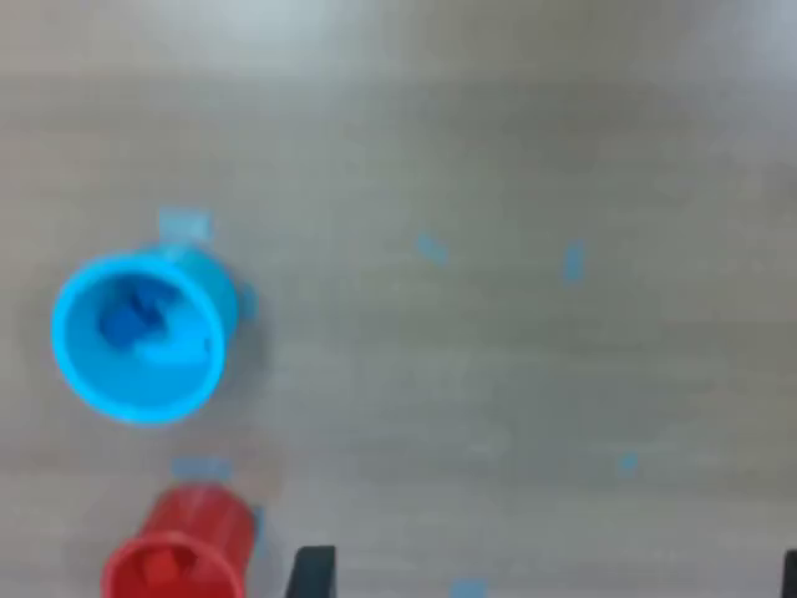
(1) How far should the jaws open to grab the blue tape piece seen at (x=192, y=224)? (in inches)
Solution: ~0.8 in
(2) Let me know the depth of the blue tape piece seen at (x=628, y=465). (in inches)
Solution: ~21.6 in
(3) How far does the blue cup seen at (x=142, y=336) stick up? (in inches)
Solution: ~3.0 in
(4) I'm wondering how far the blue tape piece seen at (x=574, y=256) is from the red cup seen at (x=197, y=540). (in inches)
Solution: ~12.1 in
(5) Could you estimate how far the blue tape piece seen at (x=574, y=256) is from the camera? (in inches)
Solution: ~19.5 in
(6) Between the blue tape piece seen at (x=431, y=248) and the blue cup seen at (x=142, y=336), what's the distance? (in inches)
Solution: ~7.7 in
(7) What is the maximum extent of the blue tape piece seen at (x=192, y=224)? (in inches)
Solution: ~1.4 in
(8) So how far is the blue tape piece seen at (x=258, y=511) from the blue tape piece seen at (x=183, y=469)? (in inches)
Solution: ~2.5 in
